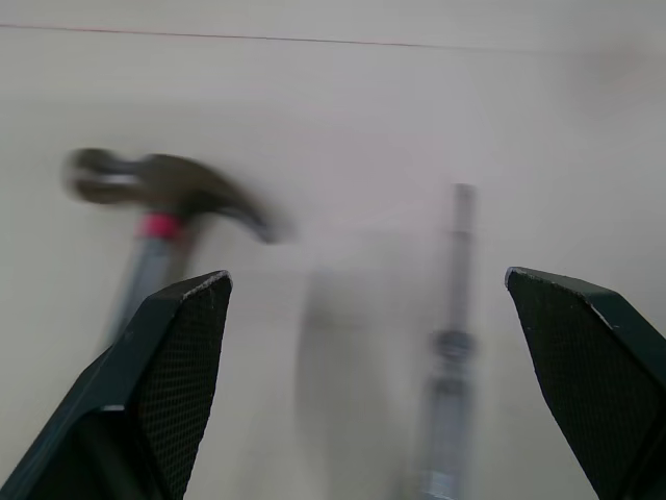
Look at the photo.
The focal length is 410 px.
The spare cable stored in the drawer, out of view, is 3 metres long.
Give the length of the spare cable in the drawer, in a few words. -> 3 metres
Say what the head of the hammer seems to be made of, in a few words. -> Metal, probably steel
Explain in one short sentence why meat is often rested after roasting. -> Resting lets the juices redistribute so the meat stays moist when cut.
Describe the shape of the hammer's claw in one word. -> Curved
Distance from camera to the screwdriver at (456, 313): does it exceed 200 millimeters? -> No
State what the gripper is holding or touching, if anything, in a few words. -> Nothing
